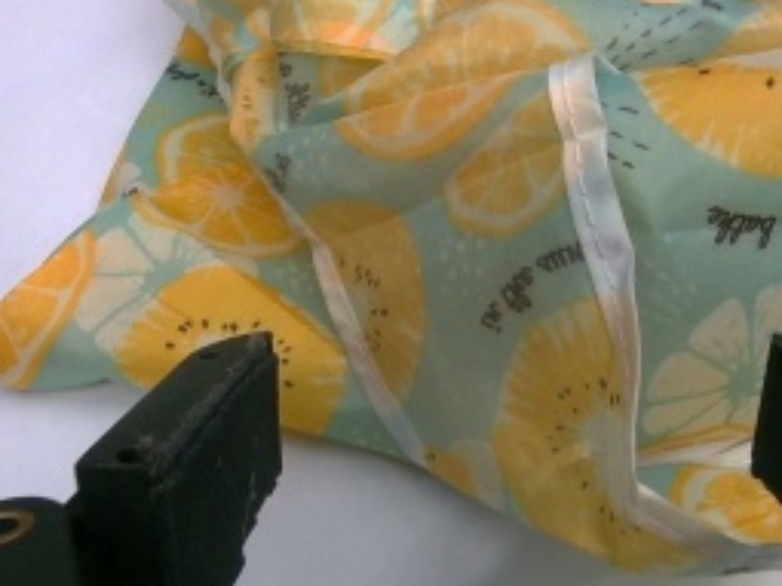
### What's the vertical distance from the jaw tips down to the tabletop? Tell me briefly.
The tool tip's height over the tabletop is 4.5 centimeters.

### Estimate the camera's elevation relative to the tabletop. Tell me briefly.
The lens's height over the tabletop is 14.7 centimeters.

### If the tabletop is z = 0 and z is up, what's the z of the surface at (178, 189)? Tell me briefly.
The surface at (178, 189) is 1.5 centimeters above the tabletop.

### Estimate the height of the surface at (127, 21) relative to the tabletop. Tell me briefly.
The surface at (127, 21) is 0.0 centimeters above the tabletop.

